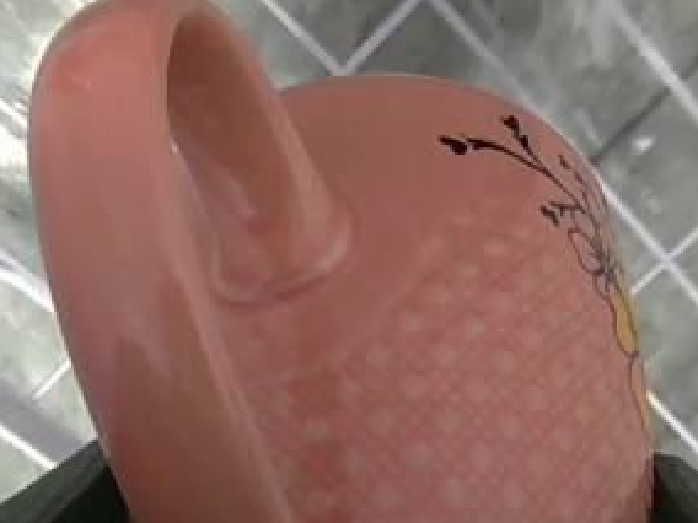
Between the point at <62, 126> and the point at <92, 492>, the more distant from the lens is the point at <92, 492>.
For the point at <303, 178> versus the point at <109, 320>, the deeper object is the point at <303, 178>.
The distance between the lens and the point at <165, 52> is 10 cm.
The nearer to the camera, of the point at <163, 403> and the point at <679, 8>, is the point at <163, 403>.
As the crow flies, the point at <163, 403> to the point at <165, 52> is 3 cm.
The straight-line distance between the point at <679, 8> and the point at <109, 320> is 21 cm.
The straight-line distance between the point at <92, 492> and the point at <303, 178> is 5 cm.
